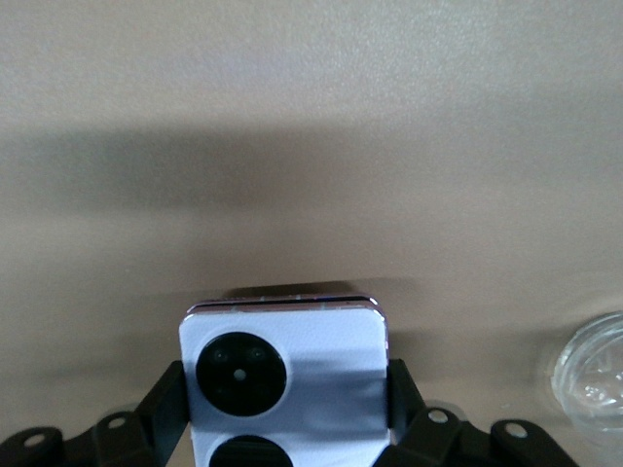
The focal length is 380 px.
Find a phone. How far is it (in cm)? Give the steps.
Location: (283, 384)
Opposite edges: (187, 384), (385, 379)
Apparent size = sqrt((385 - 187)^2 + (384 - 379)^2) = 198 px
Physical size: about 7.1 cm
Depth = focal length * physical size / apparent size = 380 * 7.1 / 198 = 13.6 cm
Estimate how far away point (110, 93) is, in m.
0.130
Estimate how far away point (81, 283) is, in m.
0.152
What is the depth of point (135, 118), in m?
0.132
